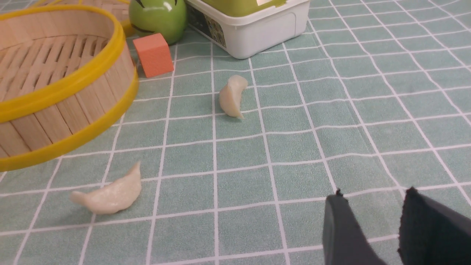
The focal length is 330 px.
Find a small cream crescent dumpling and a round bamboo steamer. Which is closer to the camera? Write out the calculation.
Small cream crescent dumpling: pixel (237, 84), depth ≈ 35.1 cm
Round bamboo steamer: pixel (69, 80), depth ≈ 29.4 cm
Compare the depths: 29.4 < 35.1
Closer: round bamboo steamer
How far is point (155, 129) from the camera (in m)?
0.339
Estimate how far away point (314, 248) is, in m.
0.233
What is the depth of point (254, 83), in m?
0.382
